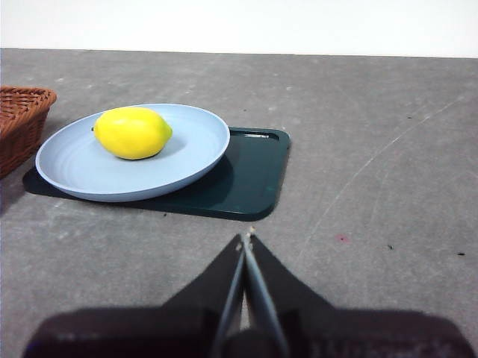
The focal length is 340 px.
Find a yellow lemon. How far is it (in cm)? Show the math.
Pixel: (132, 133)
Edges: (110, 110), (155, 154)
Size in the image = sqrt((155 - 110)^2 + (154 - 110)^2) = 63 px
True size: about 6.4 cm
Distance = focal length * true size / size in the image = 340 * 6.4 / 63 = 34.5 cm
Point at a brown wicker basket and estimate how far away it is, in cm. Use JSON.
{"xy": [19, 123], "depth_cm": 34.4}
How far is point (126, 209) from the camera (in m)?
0.32
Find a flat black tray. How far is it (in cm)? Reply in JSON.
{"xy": [250, 180], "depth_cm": 34.3}
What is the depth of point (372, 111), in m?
0.47
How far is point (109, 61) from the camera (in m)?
0.71
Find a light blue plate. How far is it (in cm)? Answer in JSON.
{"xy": [202, 145], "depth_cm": 38.6}
